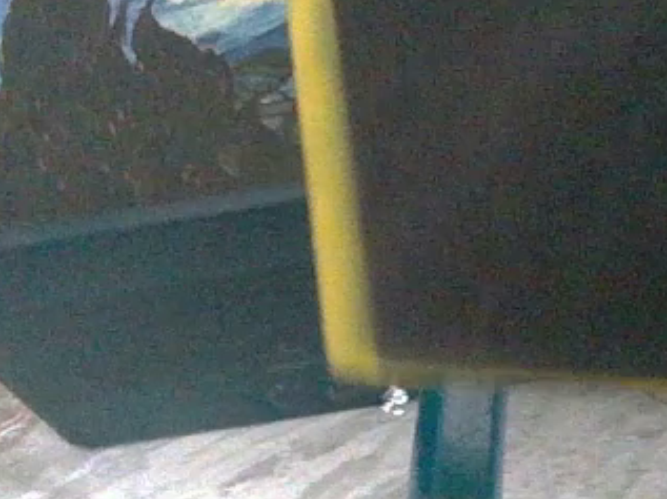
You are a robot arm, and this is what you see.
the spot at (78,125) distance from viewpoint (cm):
13.7
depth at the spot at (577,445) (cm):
16.5
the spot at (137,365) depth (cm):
15.6
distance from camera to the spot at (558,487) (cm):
16.1
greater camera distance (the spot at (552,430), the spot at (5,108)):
spot at (552,430)
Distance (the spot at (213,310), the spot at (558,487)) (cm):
7.7
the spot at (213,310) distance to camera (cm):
14.3
